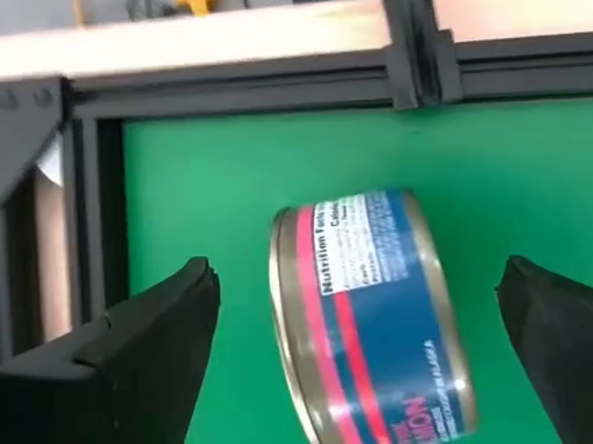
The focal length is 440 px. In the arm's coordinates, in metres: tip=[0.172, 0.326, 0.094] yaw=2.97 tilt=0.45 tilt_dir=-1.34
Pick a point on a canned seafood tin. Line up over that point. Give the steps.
Canned seafood tin: pixel (372, 355)
Spot straight below the gripper: (362, 276)
Gap right in the picture ≈ 0.003 m
Gap up in the picture ≈ -0.021 m
Picture right, in the arm's axes = (cos(yaw), sin(yaw)) = (cos(2.97), sin(2.97)) = (-0.985, 0.171)
Picture up, in the arm's axes = (-sin(yaw), cos(yaw)) = (-0.171, -0.985)
Move = gap right × picture right + gap up × picture up = 0.003 × (-0.985, 0.171) + (-0.021) × (-0.171, -0.985) = (0.001, 0.021) m
New position = tip + move = (0.172, 0.326) + (0.001, 0.021) = (0.173, 0.347) m
Distance to move = √(0.001² + 0.021²) = 0.021 m
Lined up to begin with (within 0.02 m)? 0.021 ≥ 0.02, so no
